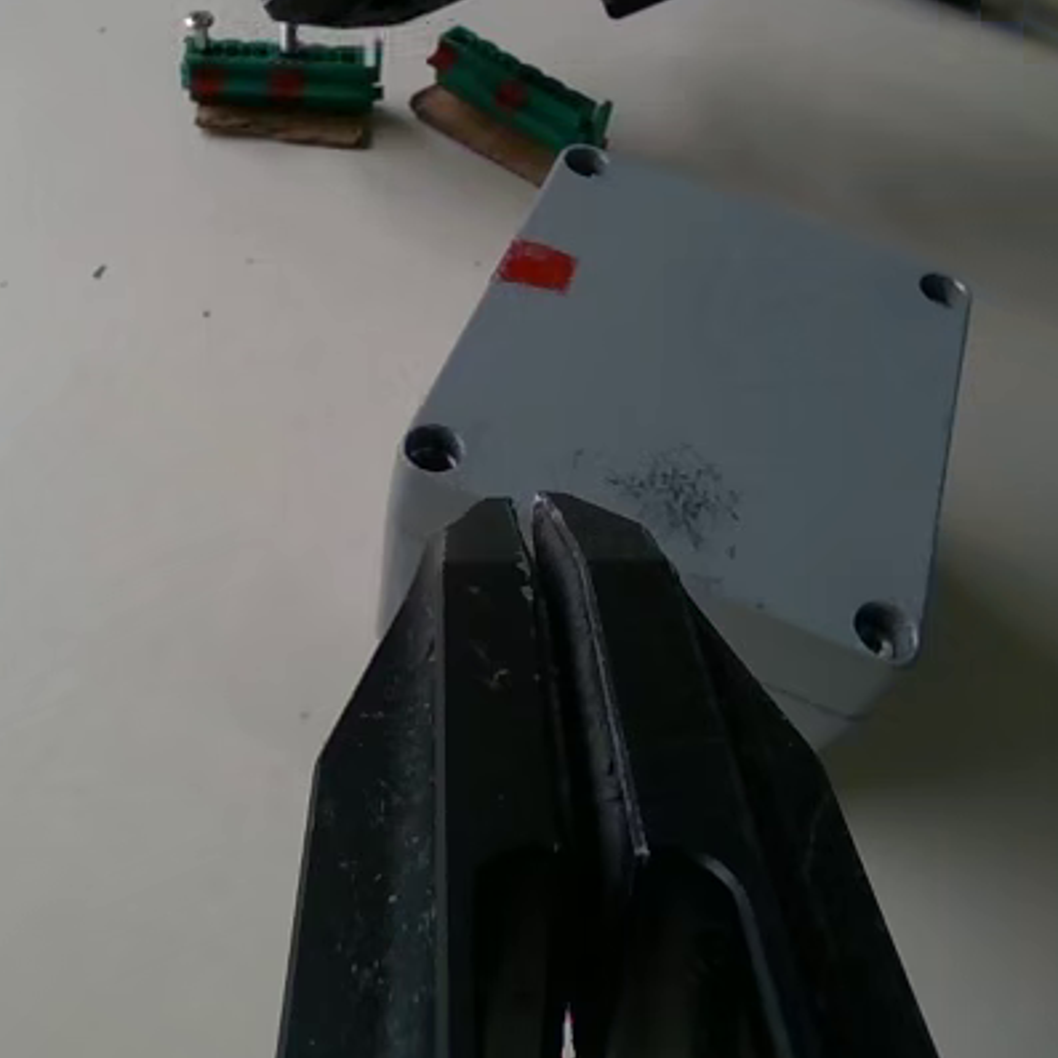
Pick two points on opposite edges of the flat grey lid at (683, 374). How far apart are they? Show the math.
Physical size ≈ 7.3 cm
Opposite edges: (483, 296), (945, 476)
Size in pixels = √((945 − 483)² + (476 − 296)²) = 496 px
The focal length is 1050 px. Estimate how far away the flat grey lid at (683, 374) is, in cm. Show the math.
Depth = focal length × physical size / size in pixels = 1050 × 7.3 / 496 = 15.5 cm
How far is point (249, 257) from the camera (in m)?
0.241
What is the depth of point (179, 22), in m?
0.289
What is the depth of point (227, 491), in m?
0.204
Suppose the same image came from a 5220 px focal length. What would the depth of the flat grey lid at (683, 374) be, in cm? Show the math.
Depth = focal length × physical size / size in pixels = 5220 × 7.3 / 496 = 76.8 cm
